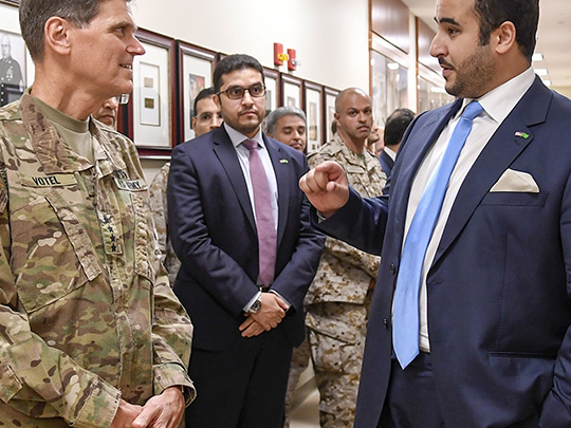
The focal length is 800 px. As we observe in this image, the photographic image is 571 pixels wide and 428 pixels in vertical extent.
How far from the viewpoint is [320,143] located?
6595 millimetres

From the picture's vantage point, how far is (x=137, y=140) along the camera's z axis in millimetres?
3708

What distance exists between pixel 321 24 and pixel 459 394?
5.47m

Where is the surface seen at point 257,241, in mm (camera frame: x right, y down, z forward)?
(-106, 104, 3033)

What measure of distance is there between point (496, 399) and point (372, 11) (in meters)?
7.36

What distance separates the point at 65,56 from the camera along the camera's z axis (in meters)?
1.76

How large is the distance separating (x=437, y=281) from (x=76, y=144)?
0.85 m

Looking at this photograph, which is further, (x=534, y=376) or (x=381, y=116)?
(x=381, y=116)

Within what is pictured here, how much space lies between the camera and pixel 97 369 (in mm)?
1684

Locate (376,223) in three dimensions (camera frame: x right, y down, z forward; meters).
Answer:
(0.25, 0.03, 2.13)

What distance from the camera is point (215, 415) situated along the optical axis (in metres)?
2.89

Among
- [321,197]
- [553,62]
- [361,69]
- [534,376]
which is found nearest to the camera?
[534,376]

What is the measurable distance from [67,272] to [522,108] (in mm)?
1024

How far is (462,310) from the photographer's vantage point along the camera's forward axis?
5.36 feet

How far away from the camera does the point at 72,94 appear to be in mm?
1793

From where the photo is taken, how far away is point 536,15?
180cm

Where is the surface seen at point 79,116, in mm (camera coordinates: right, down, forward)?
(-464, -220, 1810)

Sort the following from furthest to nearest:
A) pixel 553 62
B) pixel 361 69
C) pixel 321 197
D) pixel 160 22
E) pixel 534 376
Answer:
pixel 553 62 > pixel 361 69 > pixel 160 22 > pixel 321 197 > pixel 534 376

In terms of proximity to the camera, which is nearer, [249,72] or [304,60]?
[249,72]

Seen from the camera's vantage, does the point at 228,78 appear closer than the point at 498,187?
No

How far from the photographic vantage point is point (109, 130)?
199 cm

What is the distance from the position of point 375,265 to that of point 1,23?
6.22 ft

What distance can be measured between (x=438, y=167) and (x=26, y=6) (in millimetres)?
989
